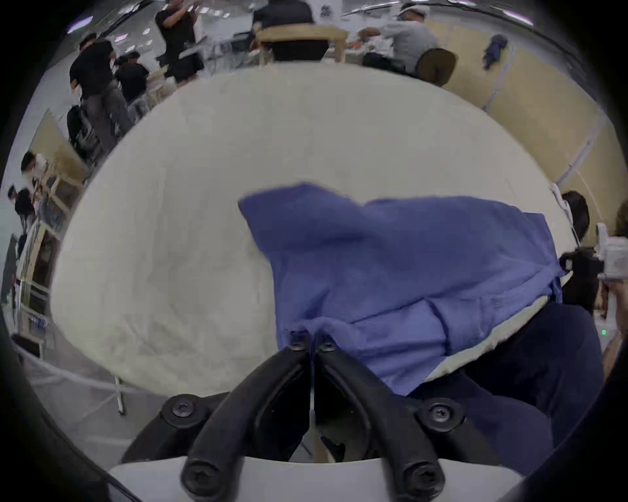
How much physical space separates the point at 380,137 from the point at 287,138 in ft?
0.450

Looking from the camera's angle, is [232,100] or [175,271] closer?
[175,271]

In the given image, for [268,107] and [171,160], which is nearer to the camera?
[171,160]

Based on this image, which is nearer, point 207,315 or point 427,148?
point 207,315

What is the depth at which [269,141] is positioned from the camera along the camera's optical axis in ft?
0.721

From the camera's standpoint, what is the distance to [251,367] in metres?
0.117

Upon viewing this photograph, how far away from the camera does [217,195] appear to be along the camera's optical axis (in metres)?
0.178

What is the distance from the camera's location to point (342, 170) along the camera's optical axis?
0.647ft

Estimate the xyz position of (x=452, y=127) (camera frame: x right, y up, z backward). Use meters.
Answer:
(0.332, 0.300, -0.297)

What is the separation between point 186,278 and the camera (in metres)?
0.141

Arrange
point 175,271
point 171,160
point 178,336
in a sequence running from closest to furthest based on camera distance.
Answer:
point 178,336, point 175,271, point 171,160

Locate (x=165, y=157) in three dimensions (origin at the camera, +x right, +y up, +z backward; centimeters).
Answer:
(-24.5, 15.8, -21.7)

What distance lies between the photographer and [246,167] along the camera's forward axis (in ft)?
0.646

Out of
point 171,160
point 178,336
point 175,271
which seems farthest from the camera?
point 171,160

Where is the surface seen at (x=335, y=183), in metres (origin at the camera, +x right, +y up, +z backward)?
(0.023, 0.072, -0.187)

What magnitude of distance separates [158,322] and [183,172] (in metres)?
0.192

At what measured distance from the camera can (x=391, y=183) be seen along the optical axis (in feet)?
0.628

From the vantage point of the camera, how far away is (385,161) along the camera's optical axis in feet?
0.685

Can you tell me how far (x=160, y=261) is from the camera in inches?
5.67

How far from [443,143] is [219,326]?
0.425 m

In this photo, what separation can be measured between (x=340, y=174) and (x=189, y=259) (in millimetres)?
179

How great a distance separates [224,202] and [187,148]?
16.7 centimetres

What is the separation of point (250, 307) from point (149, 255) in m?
0.130
